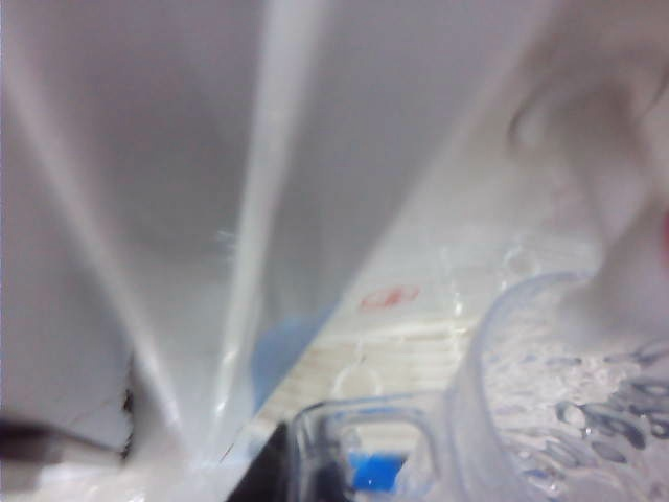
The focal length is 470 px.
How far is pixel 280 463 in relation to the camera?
83 millimetres
